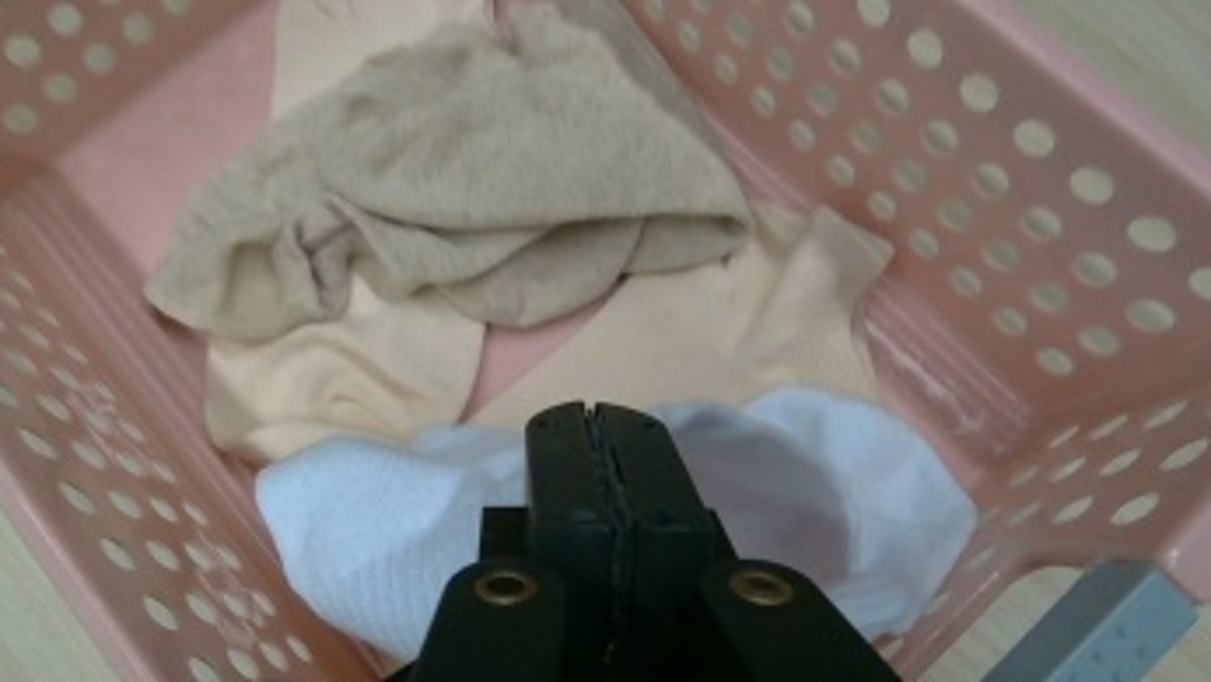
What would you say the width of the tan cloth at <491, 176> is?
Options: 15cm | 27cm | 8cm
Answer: 8cm
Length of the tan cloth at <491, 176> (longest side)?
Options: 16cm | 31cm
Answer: 16cm
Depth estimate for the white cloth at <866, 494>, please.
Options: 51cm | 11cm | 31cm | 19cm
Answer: 19cm
